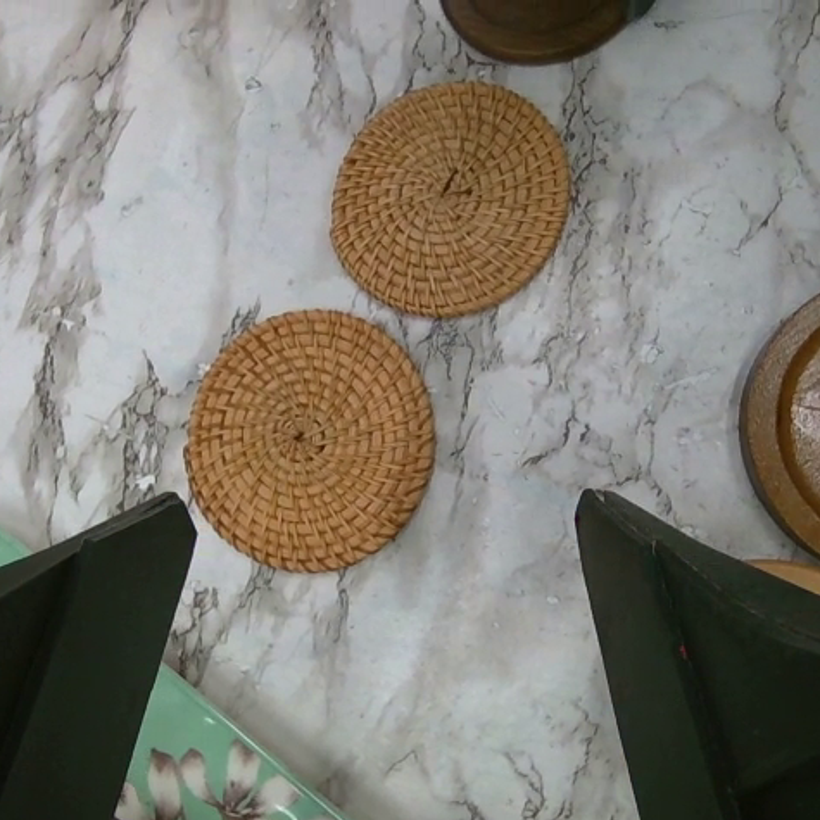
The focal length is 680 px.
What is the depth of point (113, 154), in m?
0.319
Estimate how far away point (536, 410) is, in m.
0.261
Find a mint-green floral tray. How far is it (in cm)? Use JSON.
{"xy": [199, 775], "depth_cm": 27.1}
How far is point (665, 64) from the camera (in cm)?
26.4
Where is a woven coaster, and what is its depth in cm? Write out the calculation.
Position in the image: (453, 182)
Edges: (334, 200), (567, 200)
Span in pixels = 567 - 334 = 233 px
True span ≈ 9.6 cm
Depth = focal length · true span / span in pixels = 680 · 9.6 / 233 = 28.0 cm
